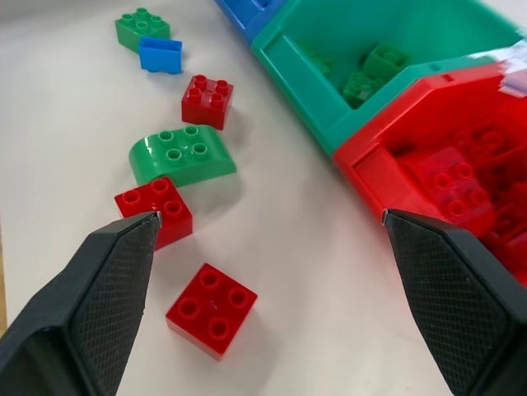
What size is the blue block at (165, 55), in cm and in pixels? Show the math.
Physical size ≈ 3.2 cm
Opposite edges: (139, 53), (180, 57)
Size in the image = √((180 − 139)² + (57 − 53)²) = 41 px
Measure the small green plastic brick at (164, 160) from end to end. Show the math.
Physical size ≈ 5.9 cm
Opposite edges: (132, 169), (223, 145)
Size in the image = √((223 − 132)² + (169 − 145)²) = 94 px
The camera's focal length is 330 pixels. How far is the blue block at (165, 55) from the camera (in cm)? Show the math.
Depth = focal length × physical size ÷ size in the image = 330 × 3.2 ÷ 41 = 25.8 cm
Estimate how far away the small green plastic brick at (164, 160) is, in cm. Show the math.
Depth = focal length × physical size ÷ size in the image = 330 × 5.9 ÷ 94 = 20.7 cm
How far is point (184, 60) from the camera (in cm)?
29.1
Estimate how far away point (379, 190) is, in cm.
18.5
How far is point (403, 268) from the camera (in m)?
0.093
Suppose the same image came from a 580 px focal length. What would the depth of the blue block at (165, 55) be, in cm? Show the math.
Depth = focal length × physical size ÷ size in the image = 580 × 3.2 ÷ 41 = 45.3 cm
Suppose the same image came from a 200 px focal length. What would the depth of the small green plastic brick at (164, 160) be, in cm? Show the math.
Depth = focal length × physical size ÷ size in the image = 200 × 5.9 ÷ 94 = 12.6 cm
